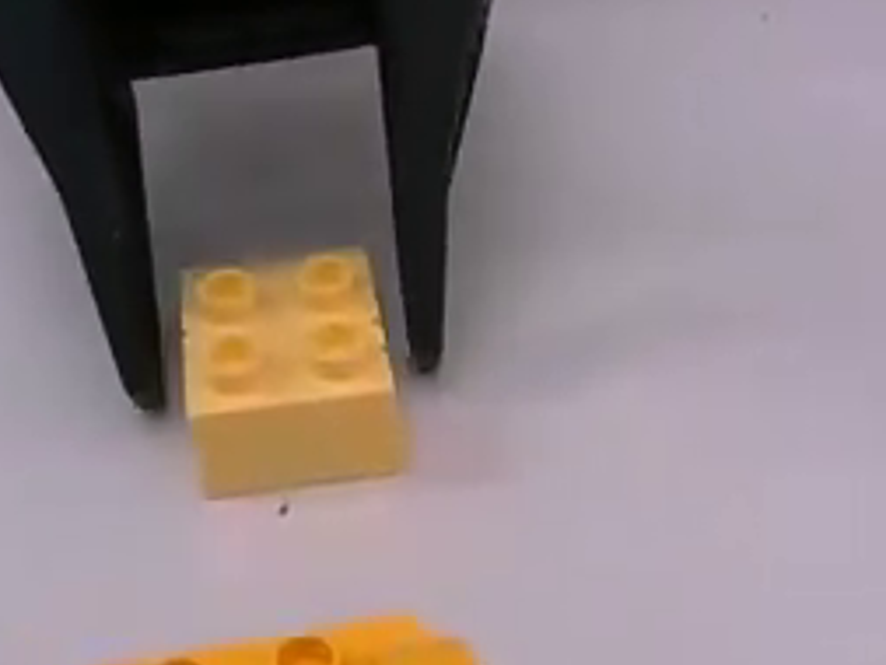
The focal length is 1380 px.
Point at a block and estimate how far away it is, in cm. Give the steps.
Pixel: (285, 362)
Edges: (273, 267), (305, 485)
Size in pixels = sqrt((305 - 273)^2 + (485 - 267)^2) = 220 px
Real size ≈ 3.7 cm
Distance from the camera = focal length * real size / size in pixels = 1380 * 3.7 / 220 = 23.2 cm
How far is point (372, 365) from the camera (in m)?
0.211
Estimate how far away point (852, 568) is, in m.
0.199
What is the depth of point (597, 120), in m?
0.279
